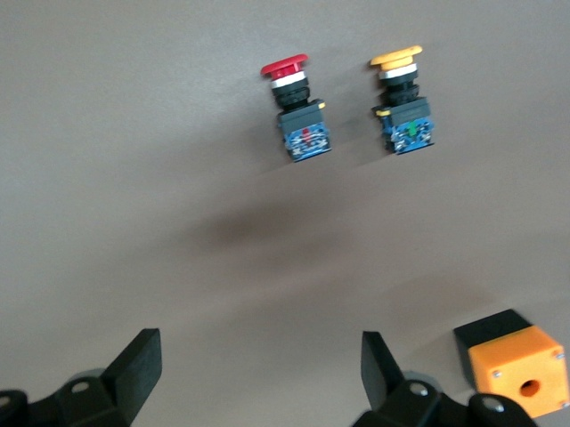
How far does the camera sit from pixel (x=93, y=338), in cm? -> 34.7
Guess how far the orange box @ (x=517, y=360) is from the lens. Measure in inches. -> 12.6
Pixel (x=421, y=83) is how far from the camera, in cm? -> 29.8
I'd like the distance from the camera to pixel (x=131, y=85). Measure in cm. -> 28.0
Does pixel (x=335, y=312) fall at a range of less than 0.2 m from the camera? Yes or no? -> No.
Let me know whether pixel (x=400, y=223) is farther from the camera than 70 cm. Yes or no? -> No.
